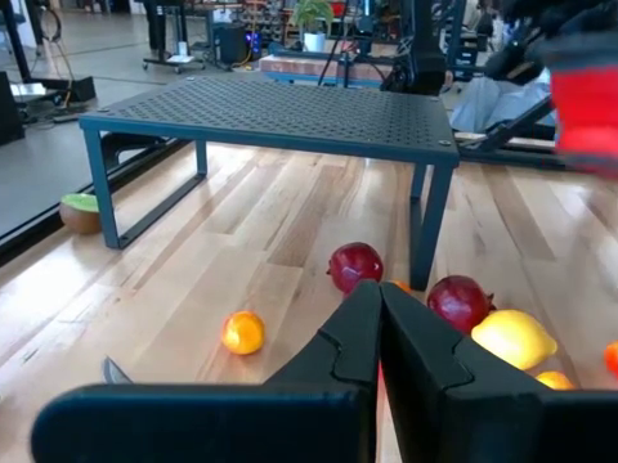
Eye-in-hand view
Operator: Find the distance between the spot at x=17, y=37 and the camera.
Robot: Approximately 153.4 inches.
Operator: Give me the direct distance from the spot at x=162, y=275 to the spot at x=17, y=37.
Robot: Approximately 181.7 inches.
Operator: Can you measure the spot at x=307, y=261 to the spot at x=440, y=287?
Robot: Approximately 5.7 inches.
Operator: Kindly provide the distance between the spot at x=13, y=84 and the spot at x=582, y=295.
Robot: Approximately 177.7 inches.
Operator: please estimate depth for the spot at x=582, y=295
Robot: Approximately 15.1 inches.
Operator: Camera-to-spot at x=182, y=377 range?
Robot: Approximately 11.8 inches.
